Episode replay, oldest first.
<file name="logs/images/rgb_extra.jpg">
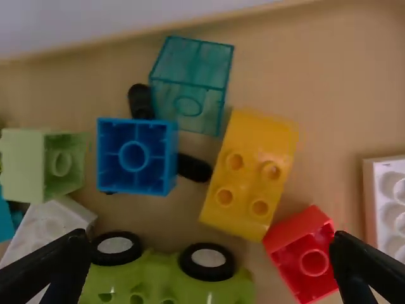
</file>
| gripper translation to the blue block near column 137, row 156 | 3 cm to the left, 2 cm up and 3 cm forward |
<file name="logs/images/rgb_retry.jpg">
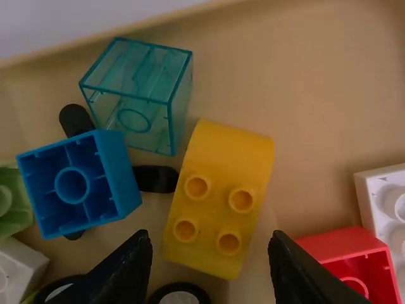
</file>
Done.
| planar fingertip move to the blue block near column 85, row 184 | 5 cm to the left and 2 cm up |
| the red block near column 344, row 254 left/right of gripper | right |
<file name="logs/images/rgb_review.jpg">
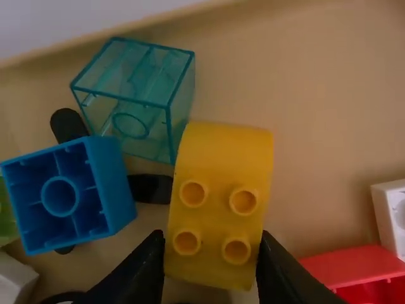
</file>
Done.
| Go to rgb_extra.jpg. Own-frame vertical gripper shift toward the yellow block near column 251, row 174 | up |
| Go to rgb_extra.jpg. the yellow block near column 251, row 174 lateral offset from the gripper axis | 2 cm to the right |
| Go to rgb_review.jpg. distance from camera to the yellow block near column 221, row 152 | 8 cm |
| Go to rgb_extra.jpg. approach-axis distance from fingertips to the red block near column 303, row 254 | 1 cm |
